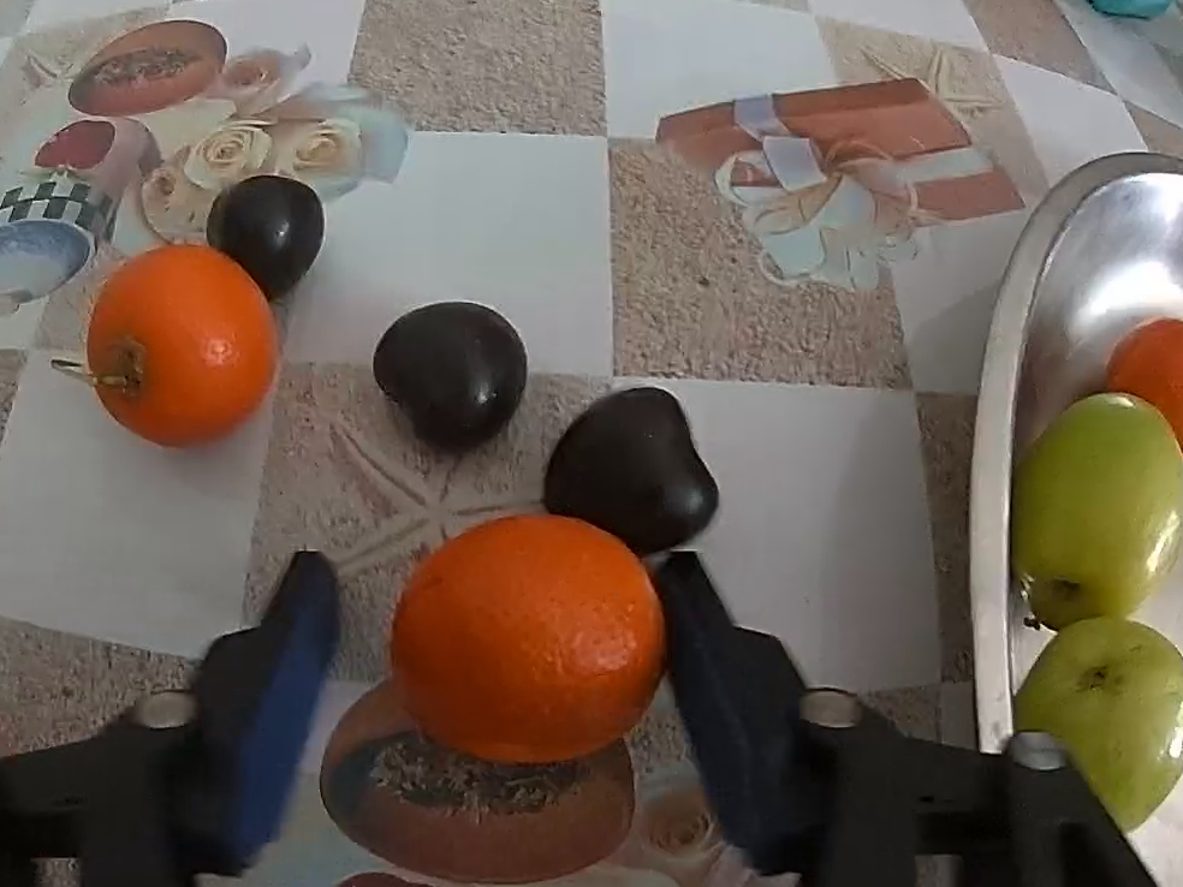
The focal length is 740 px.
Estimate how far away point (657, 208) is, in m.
0.158
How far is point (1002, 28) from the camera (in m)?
0.191
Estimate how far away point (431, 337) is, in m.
0.127
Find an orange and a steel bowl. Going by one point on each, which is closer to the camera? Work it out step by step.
Orange: pixel (528, 631), depth ≈ 9.0 cm
Steel bowl: pixel (1082, 278), depth ≈ 13.1 cm
Compare the depths: 9.0 < 13.1
Closer: orange
